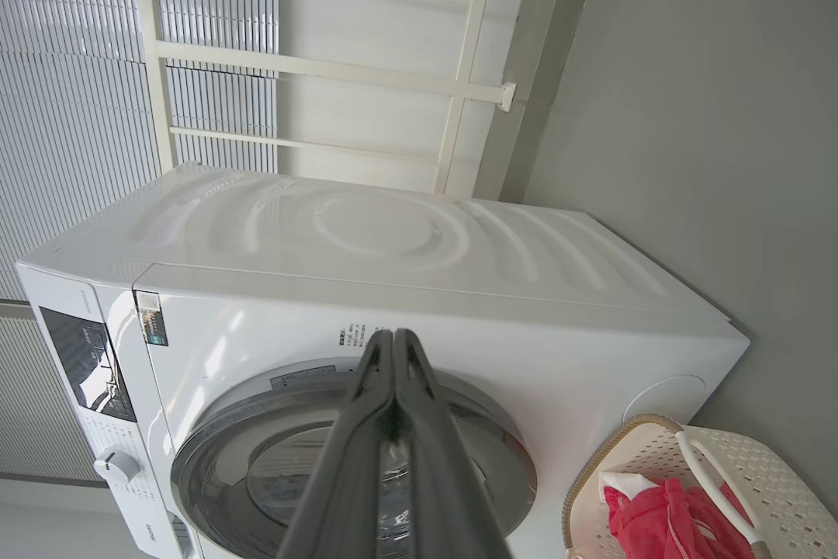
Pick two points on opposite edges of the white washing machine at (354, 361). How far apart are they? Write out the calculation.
True size: about 78.9 cm
Endpoints: (56, 361), (735, 361)
Apparent size = 735 - 56 = 679 px
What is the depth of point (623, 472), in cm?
52.2
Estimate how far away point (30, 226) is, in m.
1.325
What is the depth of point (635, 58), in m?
0.705
